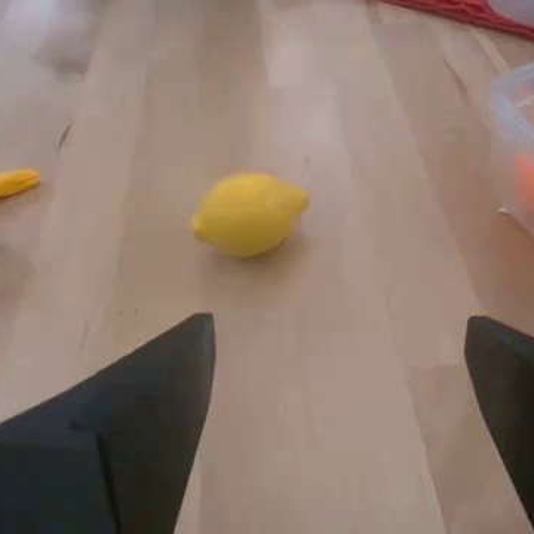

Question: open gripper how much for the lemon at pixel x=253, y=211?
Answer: Roughly 4.7 centimetres

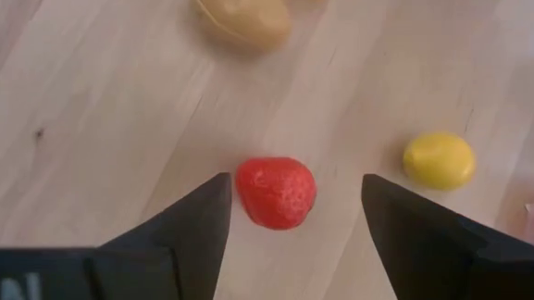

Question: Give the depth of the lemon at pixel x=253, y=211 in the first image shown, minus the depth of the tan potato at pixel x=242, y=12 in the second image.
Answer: 8.7 centimetres

